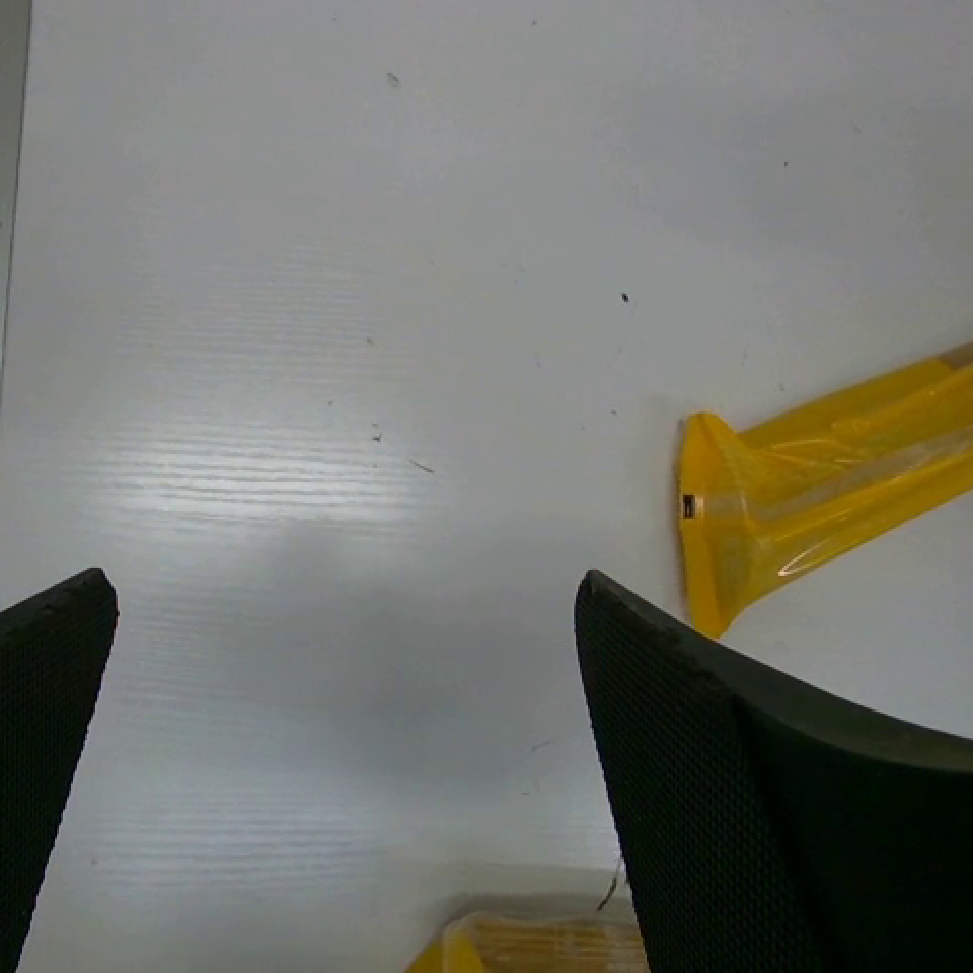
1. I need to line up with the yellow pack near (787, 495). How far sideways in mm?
175 millimeters right
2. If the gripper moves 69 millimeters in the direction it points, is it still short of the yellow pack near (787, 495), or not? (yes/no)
Yes
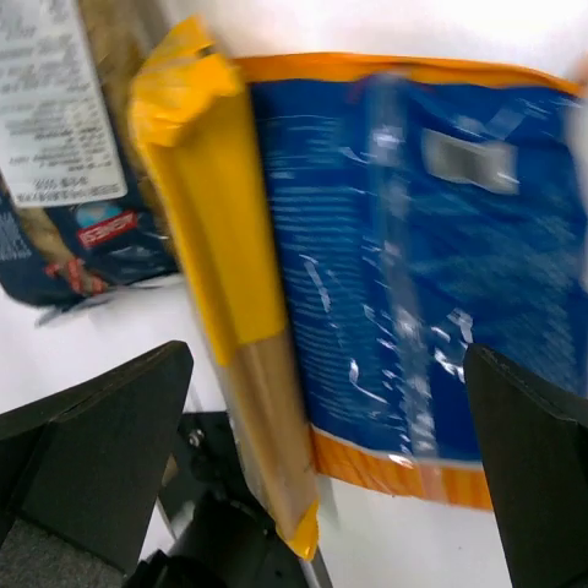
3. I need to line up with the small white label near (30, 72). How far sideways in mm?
133 millimeters left
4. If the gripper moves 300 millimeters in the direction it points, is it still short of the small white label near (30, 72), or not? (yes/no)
No
